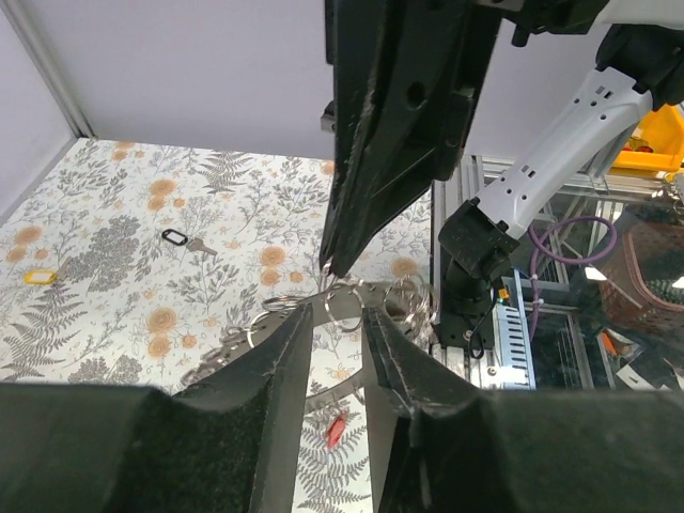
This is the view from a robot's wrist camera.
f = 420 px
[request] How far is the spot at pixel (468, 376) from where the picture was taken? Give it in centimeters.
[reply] 53
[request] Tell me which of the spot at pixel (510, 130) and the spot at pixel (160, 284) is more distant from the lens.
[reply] spot at pixel (510, 130)
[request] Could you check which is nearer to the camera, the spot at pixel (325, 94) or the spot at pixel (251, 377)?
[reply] spot at pixel (251, 377)
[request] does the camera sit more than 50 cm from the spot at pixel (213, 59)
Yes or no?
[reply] Yes.
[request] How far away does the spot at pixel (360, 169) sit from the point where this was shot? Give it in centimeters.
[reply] 17
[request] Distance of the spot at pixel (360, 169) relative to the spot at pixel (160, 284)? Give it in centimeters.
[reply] 52
